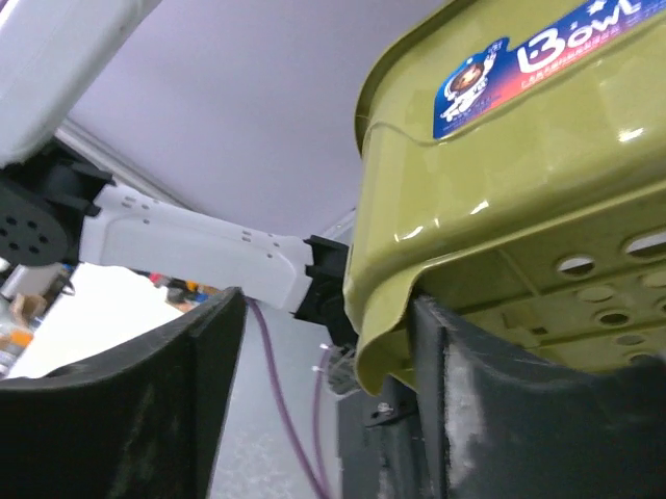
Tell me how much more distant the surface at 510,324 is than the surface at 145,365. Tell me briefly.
Around 0.086 metres, I think.
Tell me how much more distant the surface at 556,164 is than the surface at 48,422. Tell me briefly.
Around 0.061 metres, I think.
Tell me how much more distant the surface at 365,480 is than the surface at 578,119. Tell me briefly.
Around 0.281 metres, I think.
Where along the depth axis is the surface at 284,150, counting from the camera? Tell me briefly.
Depth: 0.651 metres.
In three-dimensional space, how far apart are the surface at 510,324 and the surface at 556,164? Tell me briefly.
Close to 0.074 metres.
